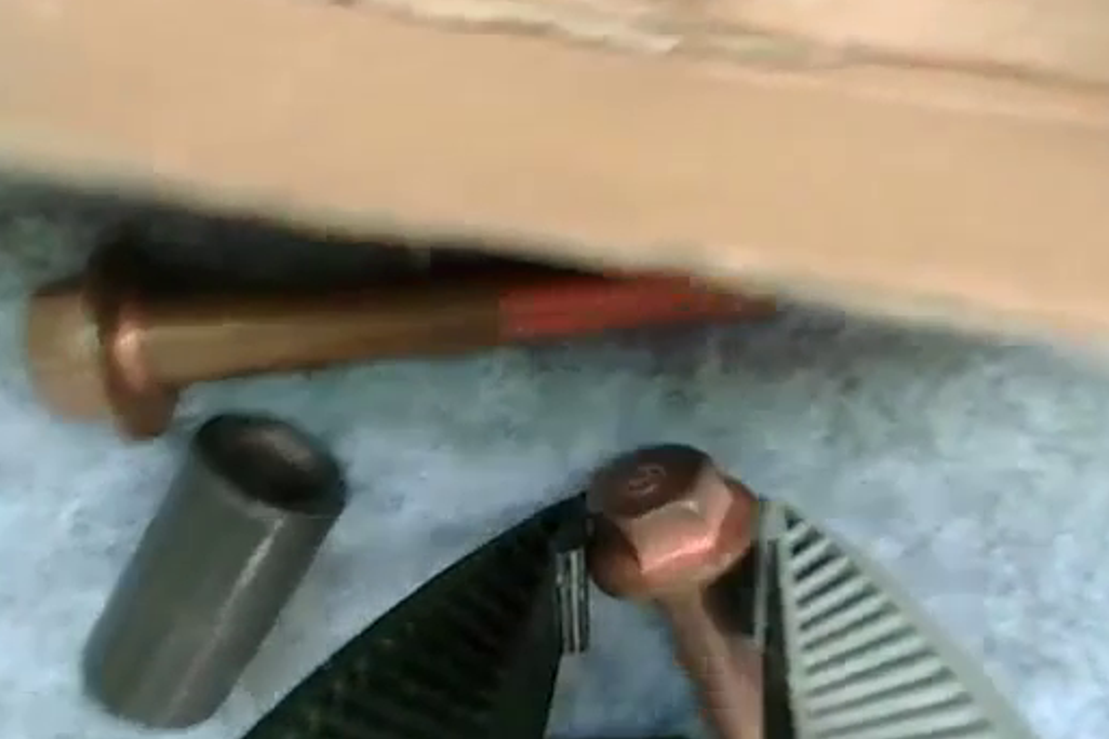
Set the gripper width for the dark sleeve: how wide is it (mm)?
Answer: My estimate is 18mm.
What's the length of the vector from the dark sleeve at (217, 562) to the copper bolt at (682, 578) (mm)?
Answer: About 54mm, straight-line.
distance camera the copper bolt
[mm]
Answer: Close to 107mm.
